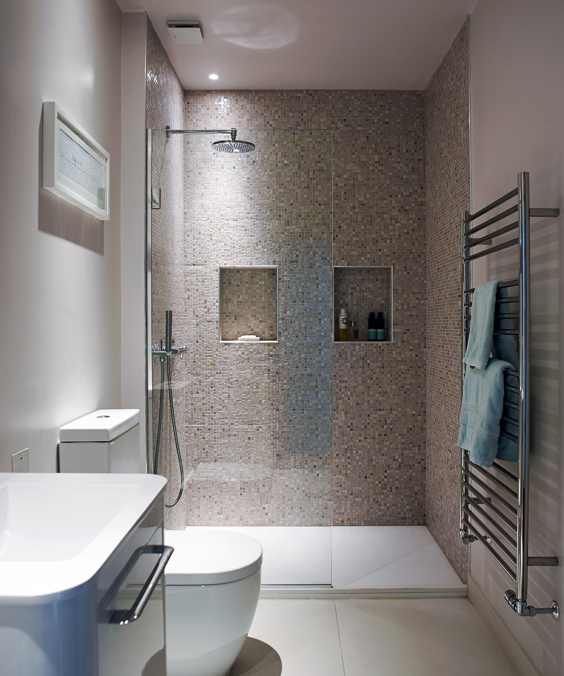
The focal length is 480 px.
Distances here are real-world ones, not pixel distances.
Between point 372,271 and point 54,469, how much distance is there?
2110 mm

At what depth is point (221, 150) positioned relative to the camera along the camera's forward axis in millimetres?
2152

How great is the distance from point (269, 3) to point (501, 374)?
1.88m

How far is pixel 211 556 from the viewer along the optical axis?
1.73m

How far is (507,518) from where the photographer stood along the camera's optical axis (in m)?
1.77

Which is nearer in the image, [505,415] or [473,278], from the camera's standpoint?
[505,415]

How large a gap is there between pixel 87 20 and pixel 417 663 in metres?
2.73

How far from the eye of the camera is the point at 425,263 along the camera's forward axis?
2949 millimetres

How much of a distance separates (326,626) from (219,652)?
611mm

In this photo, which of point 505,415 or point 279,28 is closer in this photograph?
point 505,415

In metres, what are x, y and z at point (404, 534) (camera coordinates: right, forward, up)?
(0.72, 2.85, -1.16)

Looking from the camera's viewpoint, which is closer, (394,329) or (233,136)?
(233,136)

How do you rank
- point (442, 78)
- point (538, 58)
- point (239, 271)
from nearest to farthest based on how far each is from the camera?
point (538, 58)
point (239, 271)
point (442, 78)

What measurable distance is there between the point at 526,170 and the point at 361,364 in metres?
1.50

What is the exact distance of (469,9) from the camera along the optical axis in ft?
7.26

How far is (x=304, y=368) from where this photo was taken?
86.9 inches

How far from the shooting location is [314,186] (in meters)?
2.18

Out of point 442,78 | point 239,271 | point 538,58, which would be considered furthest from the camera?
point 442,78

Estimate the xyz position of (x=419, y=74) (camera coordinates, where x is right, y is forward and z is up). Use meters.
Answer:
(0.79, 2.76, 1.50)

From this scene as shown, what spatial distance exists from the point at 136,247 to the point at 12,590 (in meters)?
1.77

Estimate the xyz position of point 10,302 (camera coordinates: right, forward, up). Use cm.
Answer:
(-73, 130, 10)

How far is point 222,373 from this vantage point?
2201mm

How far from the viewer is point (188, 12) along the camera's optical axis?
7.31ft
